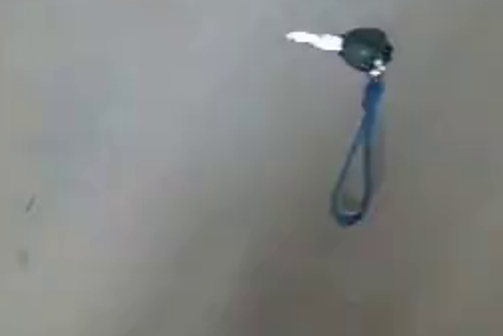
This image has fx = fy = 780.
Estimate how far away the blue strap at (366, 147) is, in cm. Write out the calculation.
Real size ≈ 8.2 cm
Edge pixels: (342, 225), (380, 105)
Apparent size = √((380 - 342)² + (225 - 105)²) = 126 px
Distance from the camera = focal length × real size / apparent size = 780 × 8.2 / 126 = 50.8 cm
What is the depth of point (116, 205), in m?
0.509
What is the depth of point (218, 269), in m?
0.514
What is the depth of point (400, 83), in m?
0.498
